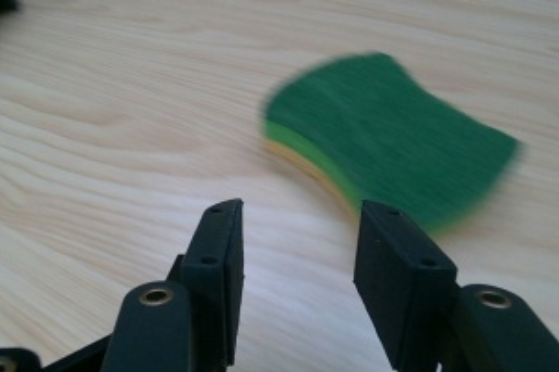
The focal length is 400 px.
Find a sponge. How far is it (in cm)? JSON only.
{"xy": [393, 153], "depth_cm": 16.3}
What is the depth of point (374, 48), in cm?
25.4
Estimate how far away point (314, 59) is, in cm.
24.9
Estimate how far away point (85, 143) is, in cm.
21.2
